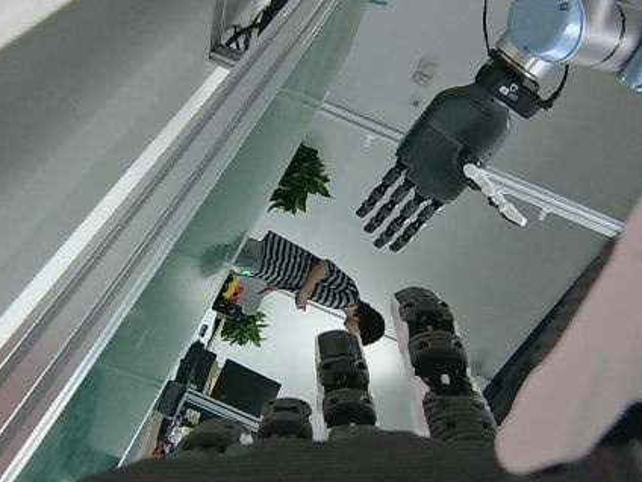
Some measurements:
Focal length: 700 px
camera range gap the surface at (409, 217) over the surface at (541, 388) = 84.8 centimetres
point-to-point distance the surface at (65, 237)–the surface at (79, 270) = 45.6 centimetres
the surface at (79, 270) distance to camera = 39.7 centimetres
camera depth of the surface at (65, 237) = 82.2 centimetres
